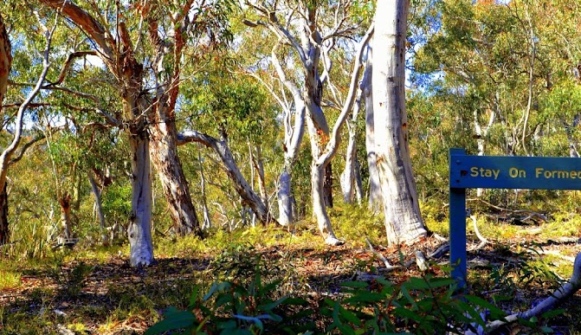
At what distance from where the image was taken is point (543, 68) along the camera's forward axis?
21.6 metres

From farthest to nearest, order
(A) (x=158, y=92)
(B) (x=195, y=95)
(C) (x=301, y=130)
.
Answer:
(C) (x=301, y=130), (B) (x=195, y=95), (A) (x=158, y=92)

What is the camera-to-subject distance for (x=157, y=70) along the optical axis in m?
8.19

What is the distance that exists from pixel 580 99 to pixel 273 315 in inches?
647

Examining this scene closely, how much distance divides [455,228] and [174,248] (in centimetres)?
535

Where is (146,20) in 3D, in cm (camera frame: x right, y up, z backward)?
(-173, 177, -787)

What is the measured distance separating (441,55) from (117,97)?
12.6 m

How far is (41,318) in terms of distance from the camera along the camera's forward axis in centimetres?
468

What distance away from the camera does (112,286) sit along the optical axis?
5962 mm

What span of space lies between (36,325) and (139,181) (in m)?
3.12

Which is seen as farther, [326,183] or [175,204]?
[326,183]

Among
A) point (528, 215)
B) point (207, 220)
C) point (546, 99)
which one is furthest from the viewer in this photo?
point (207, 220)

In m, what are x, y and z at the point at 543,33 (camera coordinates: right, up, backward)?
(7.69, 4.08, -19.73)

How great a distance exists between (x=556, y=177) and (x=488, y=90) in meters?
18.7

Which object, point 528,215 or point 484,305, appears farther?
point 528,215

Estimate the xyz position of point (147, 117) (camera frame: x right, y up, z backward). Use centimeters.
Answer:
(-161, 57, -734)

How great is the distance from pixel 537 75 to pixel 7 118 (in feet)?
53.7

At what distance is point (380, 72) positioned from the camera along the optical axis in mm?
7746

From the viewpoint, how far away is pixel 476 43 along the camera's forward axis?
22.0 meters

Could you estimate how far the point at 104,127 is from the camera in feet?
25.9

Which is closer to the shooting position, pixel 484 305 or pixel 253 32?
pixel 484 305

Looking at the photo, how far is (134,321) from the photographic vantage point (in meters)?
4.68

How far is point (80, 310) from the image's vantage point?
5059 millimetres
